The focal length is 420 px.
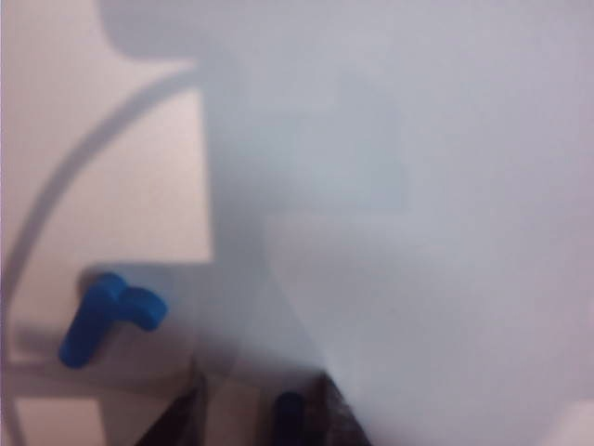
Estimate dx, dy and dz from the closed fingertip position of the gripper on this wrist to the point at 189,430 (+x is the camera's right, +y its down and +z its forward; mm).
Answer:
(-13, 3, -15)

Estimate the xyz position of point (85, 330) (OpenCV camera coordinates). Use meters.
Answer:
(-0.047, 0.023, 0.091)

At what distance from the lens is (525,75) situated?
3.14 inches

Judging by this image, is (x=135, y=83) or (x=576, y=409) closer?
(x=135, y=83)

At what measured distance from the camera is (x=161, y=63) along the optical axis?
78mm

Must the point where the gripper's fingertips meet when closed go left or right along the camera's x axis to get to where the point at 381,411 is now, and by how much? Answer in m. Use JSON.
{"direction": "right", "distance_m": 0.029}

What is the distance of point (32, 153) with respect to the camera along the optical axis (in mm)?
83

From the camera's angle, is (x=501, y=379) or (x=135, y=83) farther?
(x=501, y=379)

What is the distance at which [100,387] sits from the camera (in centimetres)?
10.3

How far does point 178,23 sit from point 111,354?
74mm

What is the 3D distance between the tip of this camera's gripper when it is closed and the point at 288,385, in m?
0.01

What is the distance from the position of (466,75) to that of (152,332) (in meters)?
0.09

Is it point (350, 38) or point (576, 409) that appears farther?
point (576, 409)

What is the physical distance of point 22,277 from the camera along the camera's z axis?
0.303ft

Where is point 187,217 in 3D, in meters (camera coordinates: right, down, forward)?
(-0.024, -0.001, 0.088)

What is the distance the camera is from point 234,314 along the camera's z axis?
0.10 m

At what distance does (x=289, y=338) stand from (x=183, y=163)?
0.153 ft

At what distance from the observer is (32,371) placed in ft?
0.33

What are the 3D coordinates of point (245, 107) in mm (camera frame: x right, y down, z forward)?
(-11, -22, 81)

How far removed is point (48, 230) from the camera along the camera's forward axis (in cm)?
8.9

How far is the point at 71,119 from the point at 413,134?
6.6 centimetres

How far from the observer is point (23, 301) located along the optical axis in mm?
94

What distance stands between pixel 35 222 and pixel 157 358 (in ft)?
0.13

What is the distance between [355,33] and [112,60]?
44mm
